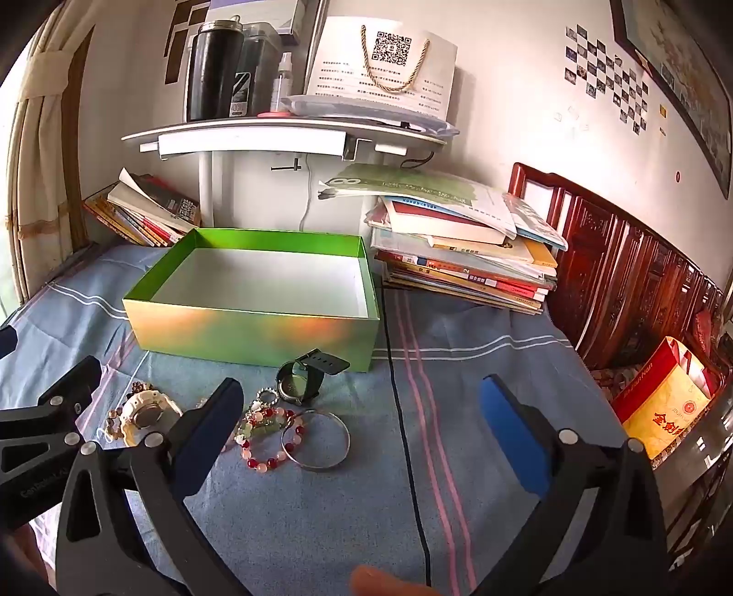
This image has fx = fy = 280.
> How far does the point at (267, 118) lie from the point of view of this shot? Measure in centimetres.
26.2 cm.
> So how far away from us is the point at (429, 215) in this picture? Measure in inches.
14.0 in.
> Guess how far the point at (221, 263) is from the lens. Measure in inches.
16.4 in.
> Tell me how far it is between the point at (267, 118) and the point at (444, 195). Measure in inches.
9.4 in.
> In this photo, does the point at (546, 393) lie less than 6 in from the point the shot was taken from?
No.
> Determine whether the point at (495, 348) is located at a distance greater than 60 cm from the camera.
No.
